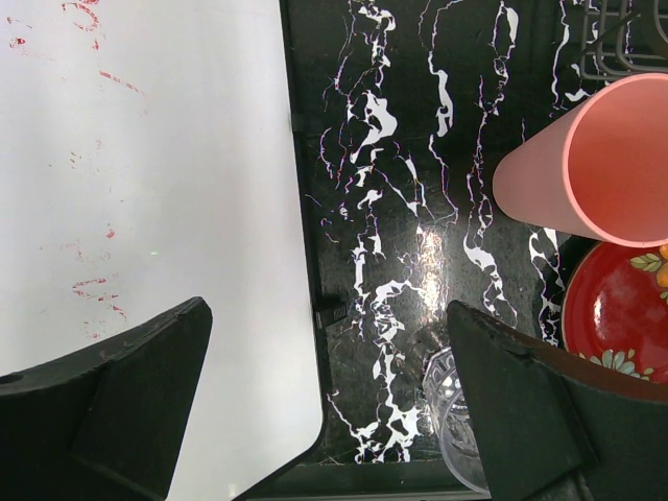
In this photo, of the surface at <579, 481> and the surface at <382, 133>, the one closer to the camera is the surface at <579, 481>.
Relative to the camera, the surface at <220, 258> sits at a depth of 10 inches.
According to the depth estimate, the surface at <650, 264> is 13 inches from the camera.
